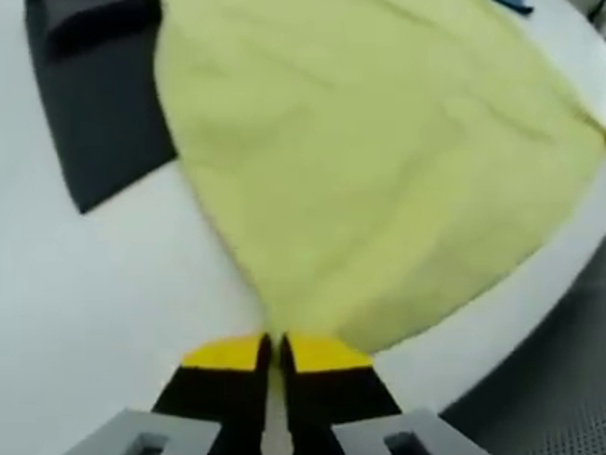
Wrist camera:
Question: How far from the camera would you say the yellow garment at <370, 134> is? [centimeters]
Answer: Looks like 17.1 cm.

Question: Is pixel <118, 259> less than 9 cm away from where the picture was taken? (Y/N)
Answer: N.

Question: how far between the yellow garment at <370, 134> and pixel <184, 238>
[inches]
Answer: My estimate is 4.2 in.

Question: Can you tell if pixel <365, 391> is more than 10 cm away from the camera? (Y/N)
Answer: N.

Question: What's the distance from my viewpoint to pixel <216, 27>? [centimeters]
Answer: That's 17.7 cm.

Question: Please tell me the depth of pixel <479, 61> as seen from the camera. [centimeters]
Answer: Estimated at 22.2 cm.

